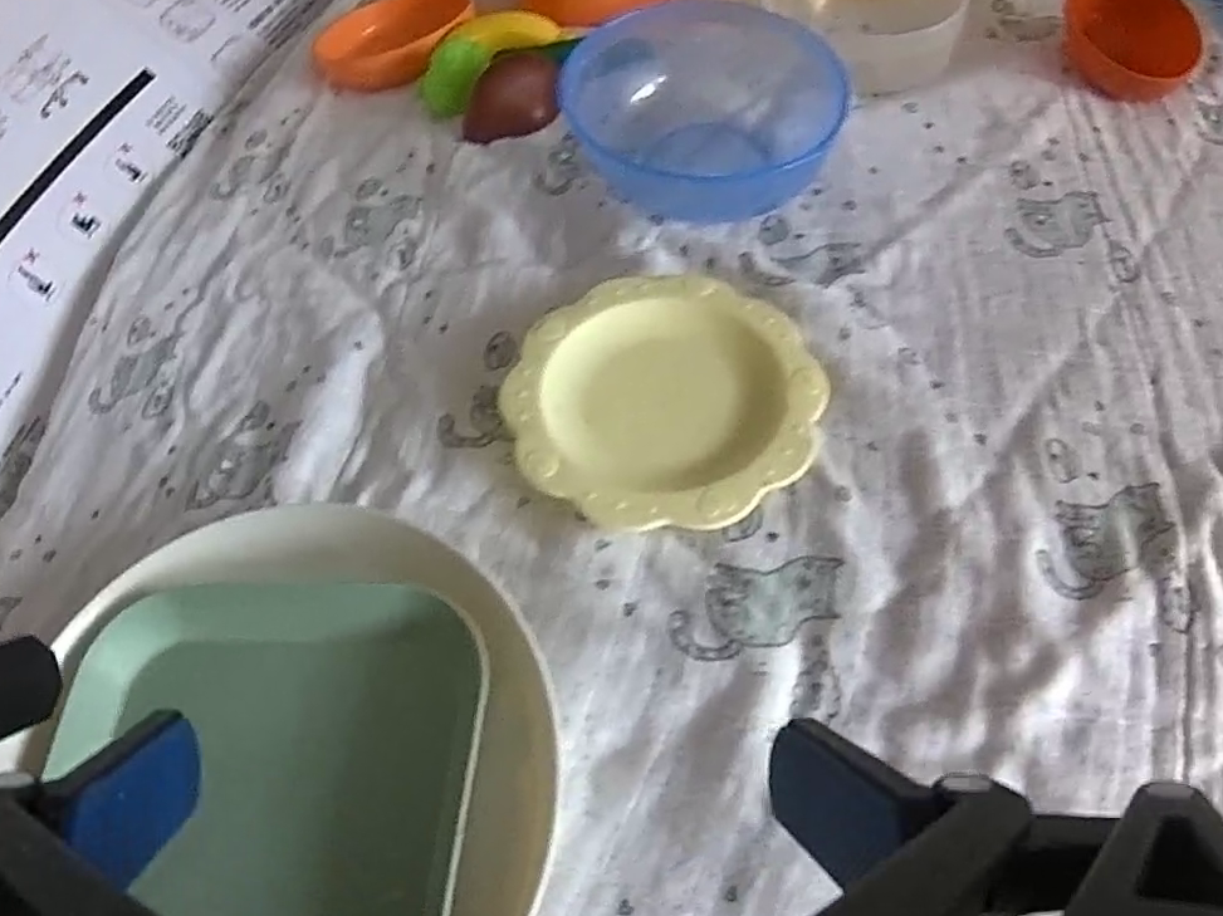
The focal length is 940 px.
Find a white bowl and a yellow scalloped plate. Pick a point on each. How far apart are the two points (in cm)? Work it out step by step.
White bowl: at (875, 13), depth ≈ 37.0 cm
Yellow scalloped plate: at (668, 402), depth ≈ 28.8 cm
Gap in the image plane ≈ 23.7 cm
Depth gap = 37.0 - 28.8 = 8.2 cm
Total distance = √(gap in the image plane² + depth gap²) = √(23.7² + 8.2²) = 25.1 cm
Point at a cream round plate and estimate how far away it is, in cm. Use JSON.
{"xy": [523, 679], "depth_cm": 23.2}
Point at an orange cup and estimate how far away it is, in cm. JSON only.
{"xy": [1133, 32], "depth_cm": 29.9}
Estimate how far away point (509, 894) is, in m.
0.201
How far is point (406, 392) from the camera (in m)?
0.327
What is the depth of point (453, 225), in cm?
38.1
